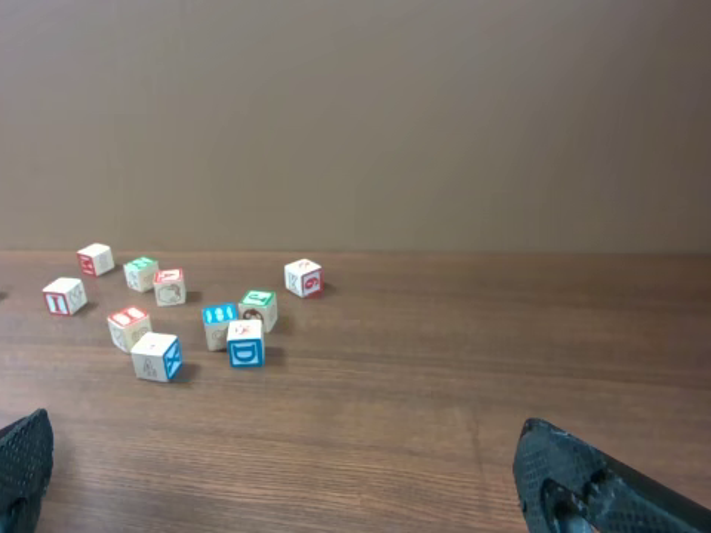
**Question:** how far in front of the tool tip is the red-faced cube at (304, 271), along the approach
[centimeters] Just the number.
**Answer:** 39.2

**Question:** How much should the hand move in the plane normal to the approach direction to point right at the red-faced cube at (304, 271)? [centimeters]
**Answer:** 1.8 to the right, then 14.8 down

